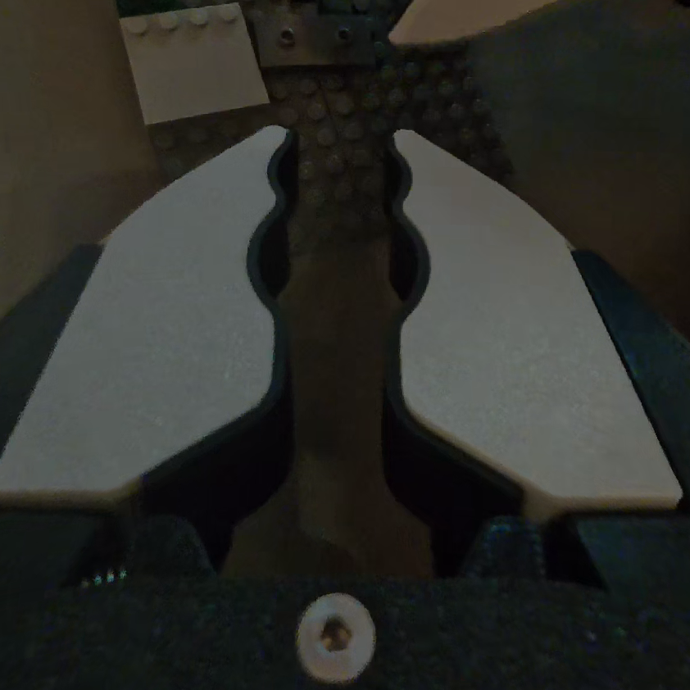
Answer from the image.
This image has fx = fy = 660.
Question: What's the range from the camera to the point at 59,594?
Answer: about 5.8 centimetres

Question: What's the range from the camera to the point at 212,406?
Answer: about 7.5 centimetres

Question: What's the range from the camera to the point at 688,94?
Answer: about 20.6 centimetres

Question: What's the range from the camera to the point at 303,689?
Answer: about 5.4 centimetres

